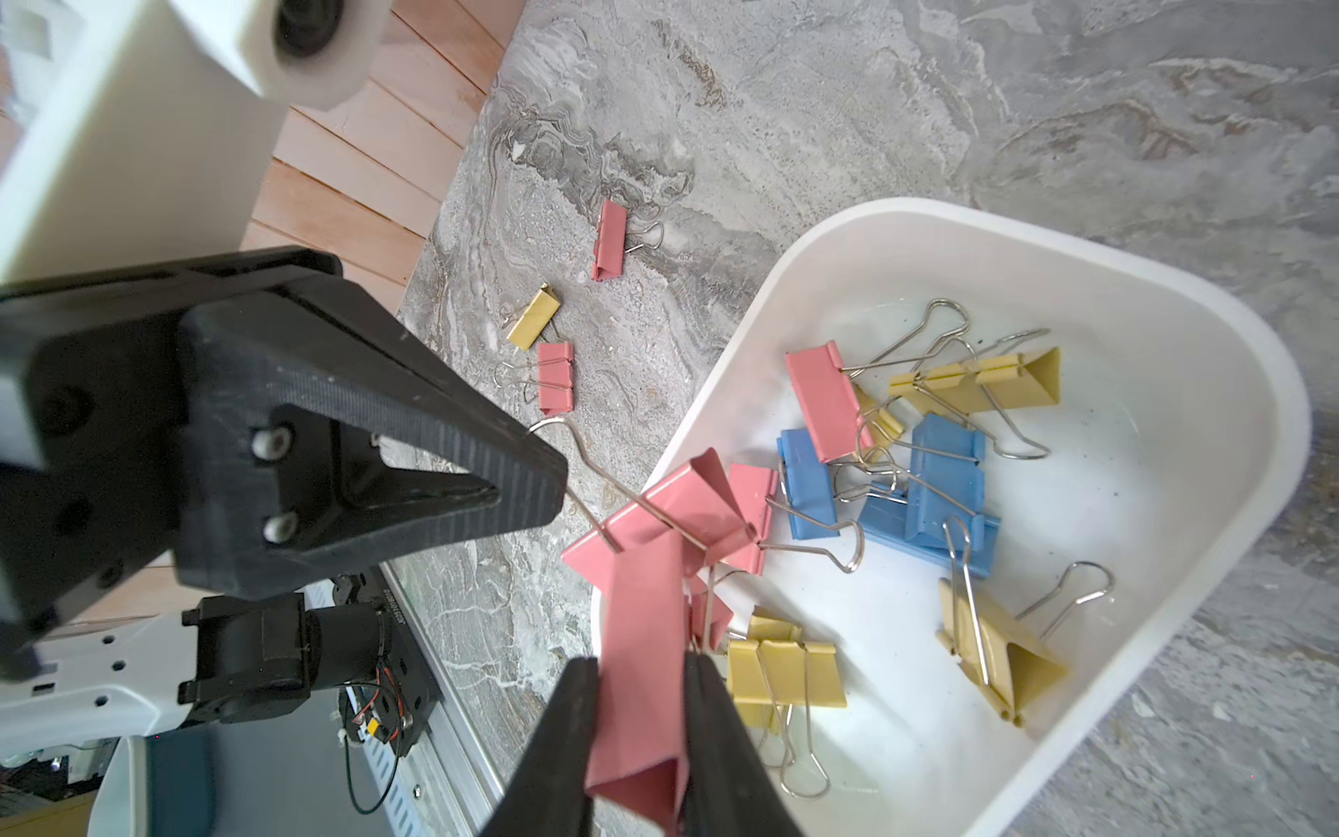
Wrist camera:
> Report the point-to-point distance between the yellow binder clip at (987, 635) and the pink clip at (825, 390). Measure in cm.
10.7
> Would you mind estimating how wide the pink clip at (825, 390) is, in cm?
2.6
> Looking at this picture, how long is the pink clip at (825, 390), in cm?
5.0
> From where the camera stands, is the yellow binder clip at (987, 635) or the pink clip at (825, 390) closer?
yellow binder clip
